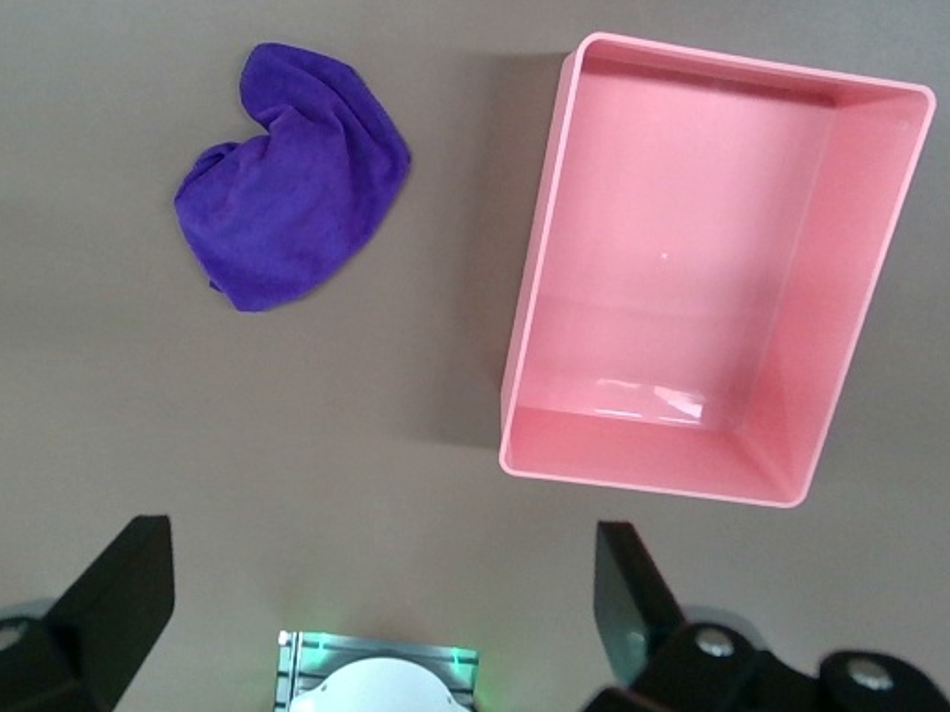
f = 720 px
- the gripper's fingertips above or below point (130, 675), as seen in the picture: above
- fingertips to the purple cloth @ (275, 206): 41.9 cm
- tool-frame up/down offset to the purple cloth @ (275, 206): 6.6 cm up
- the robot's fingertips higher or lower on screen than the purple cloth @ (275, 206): lower
